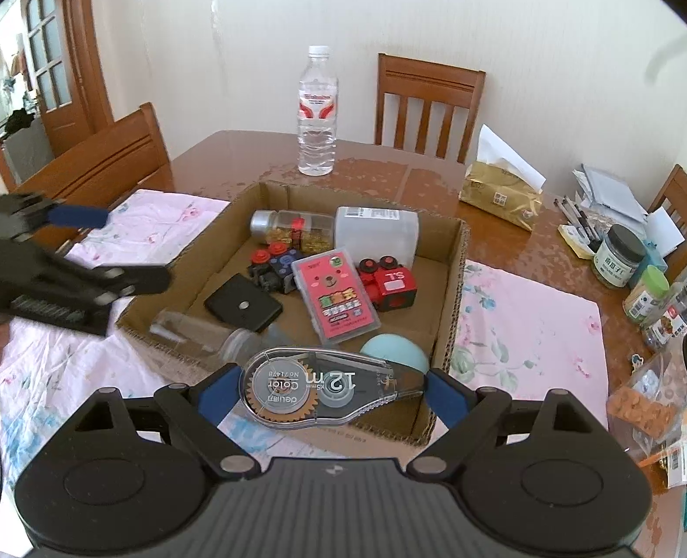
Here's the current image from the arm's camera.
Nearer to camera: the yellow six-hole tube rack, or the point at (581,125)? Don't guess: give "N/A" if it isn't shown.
N/A

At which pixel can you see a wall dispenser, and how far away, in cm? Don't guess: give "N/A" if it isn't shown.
N/A

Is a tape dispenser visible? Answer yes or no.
Yes

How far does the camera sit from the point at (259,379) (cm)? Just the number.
12.7

